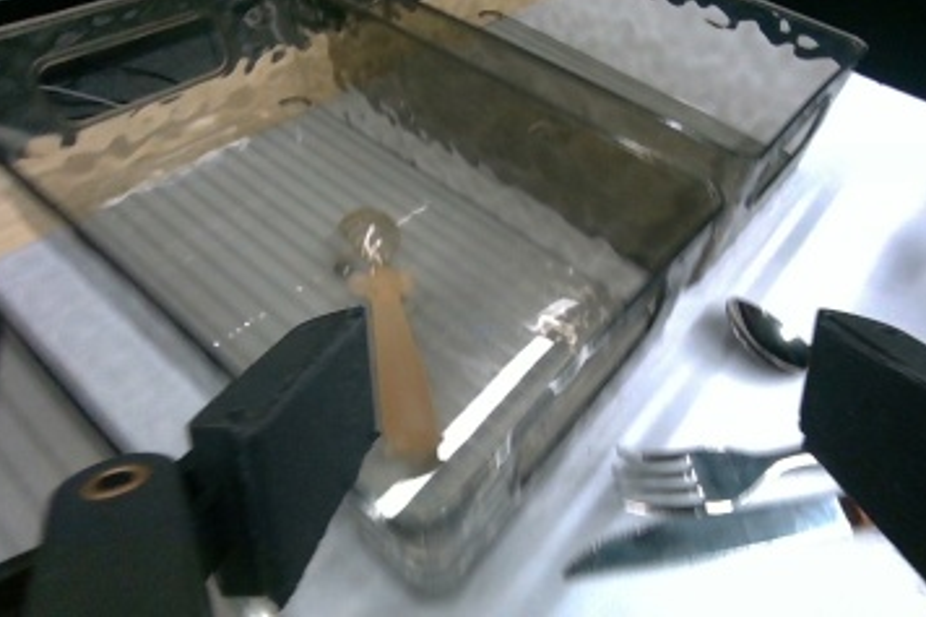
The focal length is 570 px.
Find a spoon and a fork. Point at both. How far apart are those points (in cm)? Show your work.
Spoon: at (407, 415), depth ~ 20.6 cm
Fork: at (698, 480), depth ~ 21.2 cm
Gap across the image ~ 11.1 cm
Depth gap = 21.2 - 20.6 = 0.6 cm
Total distance = sqrt(gap across the image**2 + depth gap**2) = sqrt(11.1**2 + 0.6**2) = 11.1 cm
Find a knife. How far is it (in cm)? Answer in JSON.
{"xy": [682, 540], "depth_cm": 19.8}
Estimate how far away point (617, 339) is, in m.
0.177
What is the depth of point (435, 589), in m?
0.175
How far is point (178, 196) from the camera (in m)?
0.275
